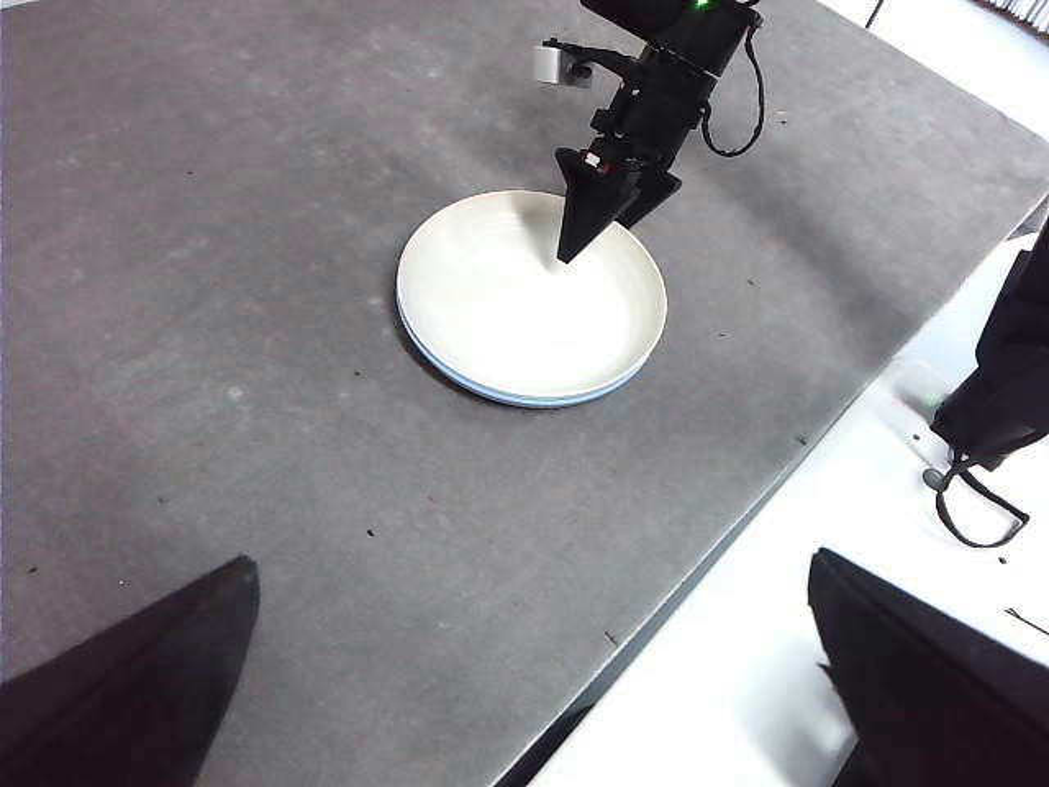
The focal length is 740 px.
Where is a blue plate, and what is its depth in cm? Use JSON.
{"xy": [492, 394], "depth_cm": 51.0}
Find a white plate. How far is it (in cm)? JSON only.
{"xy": [508, 304], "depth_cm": 56.5}
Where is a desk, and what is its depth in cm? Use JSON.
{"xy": [195, 246], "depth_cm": 56.1}
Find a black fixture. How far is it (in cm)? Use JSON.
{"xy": [999, 376], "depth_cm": 50.0}
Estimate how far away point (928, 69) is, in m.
0.920
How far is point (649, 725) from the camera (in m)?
0.420
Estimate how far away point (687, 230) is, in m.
0.670
